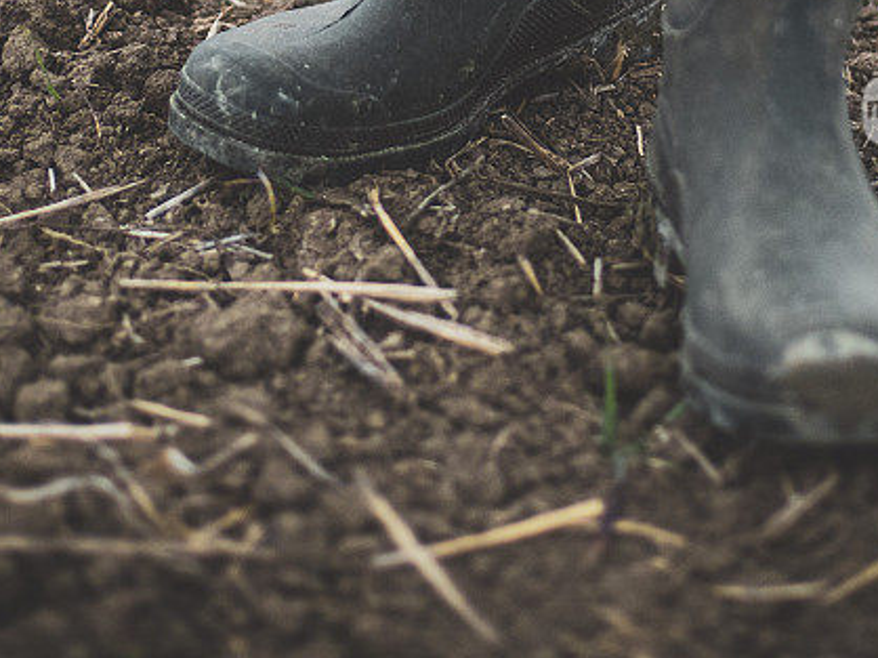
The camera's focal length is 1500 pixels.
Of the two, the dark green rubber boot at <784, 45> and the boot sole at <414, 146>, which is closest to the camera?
The dark green rubber boot

